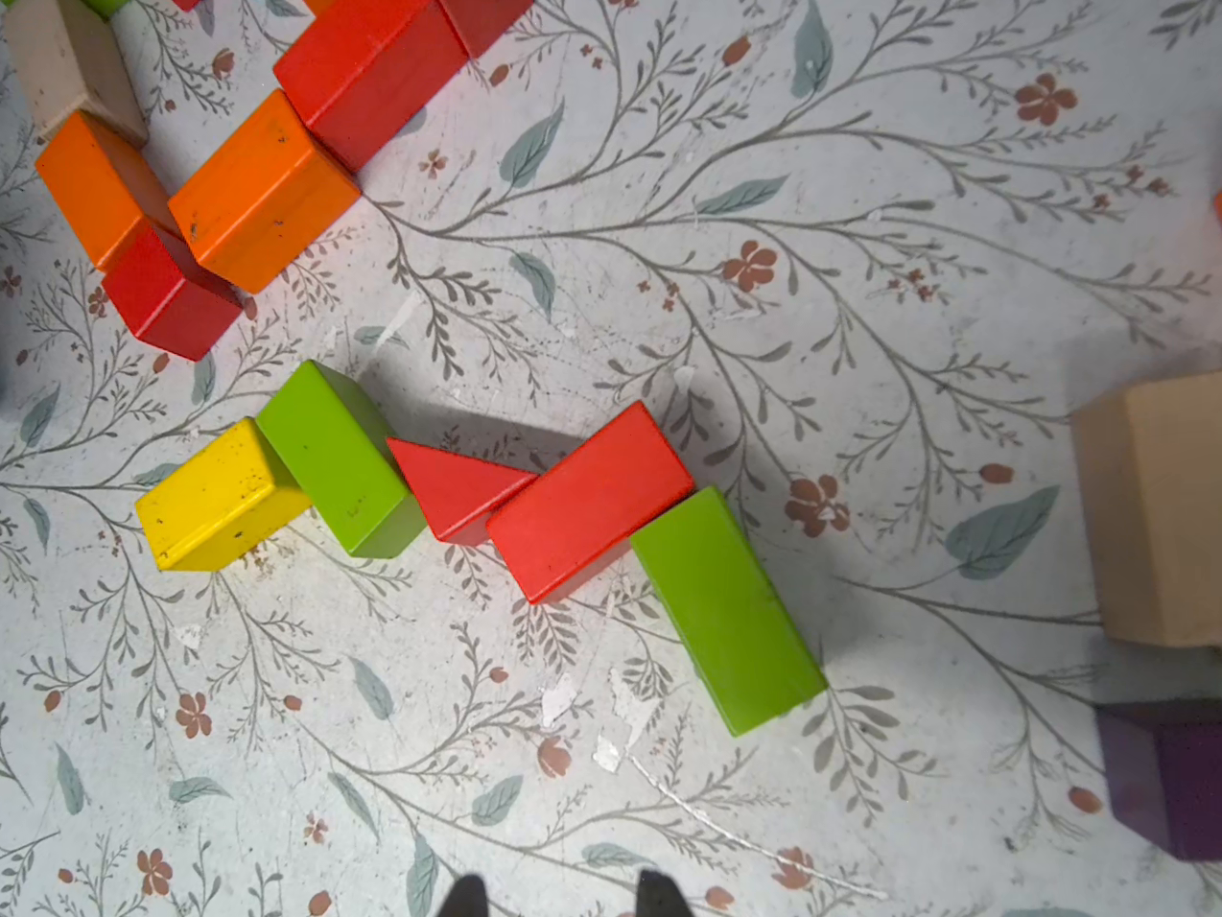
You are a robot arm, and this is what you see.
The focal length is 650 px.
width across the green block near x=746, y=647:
28 mm
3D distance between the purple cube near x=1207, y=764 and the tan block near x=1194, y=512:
55 mm
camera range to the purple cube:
149 mm
